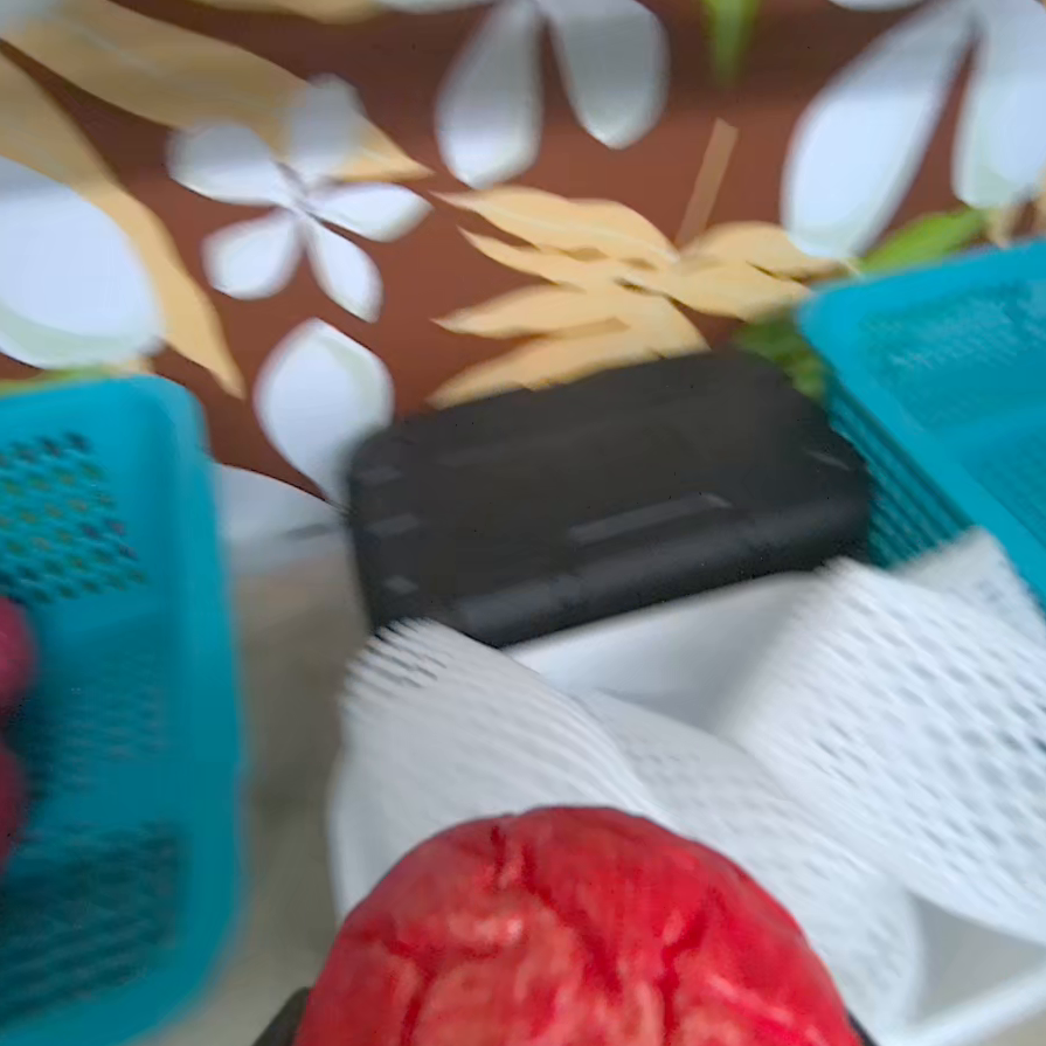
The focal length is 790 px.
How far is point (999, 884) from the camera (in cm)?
21.3
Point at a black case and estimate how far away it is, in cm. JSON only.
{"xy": [595, 498], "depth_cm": 35.9}
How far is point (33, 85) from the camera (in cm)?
27.9
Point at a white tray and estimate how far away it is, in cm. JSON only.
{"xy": [665, 658], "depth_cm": 32.1}
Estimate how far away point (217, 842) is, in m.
0.22
